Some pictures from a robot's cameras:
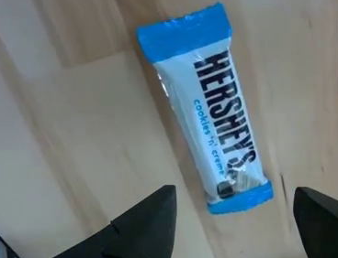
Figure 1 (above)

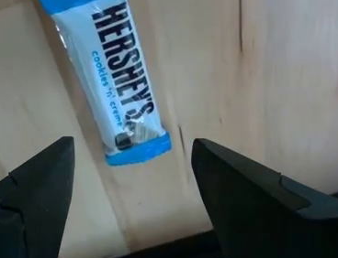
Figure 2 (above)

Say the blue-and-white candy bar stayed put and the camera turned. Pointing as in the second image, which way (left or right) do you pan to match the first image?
Left.
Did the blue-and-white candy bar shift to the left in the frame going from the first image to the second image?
Yes.
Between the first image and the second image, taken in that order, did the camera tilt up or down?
Down.
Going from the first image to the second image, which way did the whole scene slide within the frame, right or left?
Left.
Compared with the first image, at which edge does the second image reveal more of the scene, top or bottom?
Bottom.
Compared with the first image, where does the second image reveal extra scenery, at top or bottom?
Bottom.
